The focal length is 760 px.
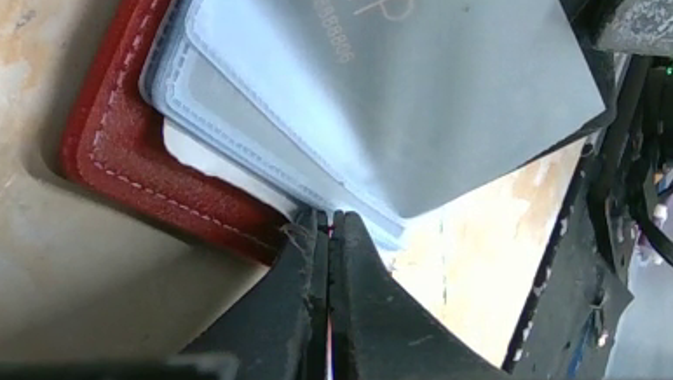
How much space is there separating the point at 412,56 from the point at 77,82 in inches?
2.21

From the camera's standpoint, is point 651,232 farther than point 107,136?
Yes

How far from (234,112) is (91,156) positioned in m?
0.025

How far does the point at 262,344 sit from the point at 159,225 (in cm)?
4.5

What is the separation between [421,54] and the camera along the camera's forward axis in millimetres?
130

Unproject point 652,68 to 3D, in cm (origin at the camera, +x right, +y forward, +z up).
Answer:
(16.4, 38.8, 6.3)

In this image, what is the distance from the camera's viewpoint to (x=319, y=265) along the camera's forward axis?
0.379ft

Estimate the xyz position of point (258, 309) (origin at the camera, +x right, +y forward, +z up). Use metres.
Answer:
(-0.010, 0.096, -0.015)

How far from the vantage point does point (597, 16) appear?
0.138 m

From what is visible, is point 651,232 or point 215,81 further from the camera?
point 651,232

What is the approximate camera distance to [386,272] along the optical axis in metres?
0.110

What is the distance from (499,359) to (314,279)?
18.0 cm

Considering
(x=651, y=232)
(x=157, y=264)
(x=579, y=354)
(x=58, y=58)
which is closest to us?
(x=58, y=58)

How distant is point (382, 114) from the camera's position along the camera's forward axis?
0.138 meters

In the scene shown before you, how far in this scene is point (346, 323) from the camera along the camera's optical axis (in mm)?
92

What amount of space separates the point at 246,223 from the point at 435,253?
9.3cm

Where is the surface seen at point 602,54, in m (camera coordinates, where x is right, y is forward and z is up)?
(0.051, 0.145, 0.026)

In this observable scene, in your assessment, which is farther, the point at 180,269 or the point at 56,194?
the point at 180,269

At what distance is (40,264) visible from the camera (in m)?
0.104

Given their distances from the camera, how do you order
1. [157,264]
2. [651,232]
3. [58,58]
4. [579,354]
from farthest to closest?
[651,232]
[579,354]
[157,264]
[58,58]

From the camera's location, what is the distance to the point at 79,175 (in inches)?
4.03

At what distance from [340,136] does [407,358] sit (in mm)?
65

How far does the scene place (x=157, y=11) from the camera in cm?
10.8
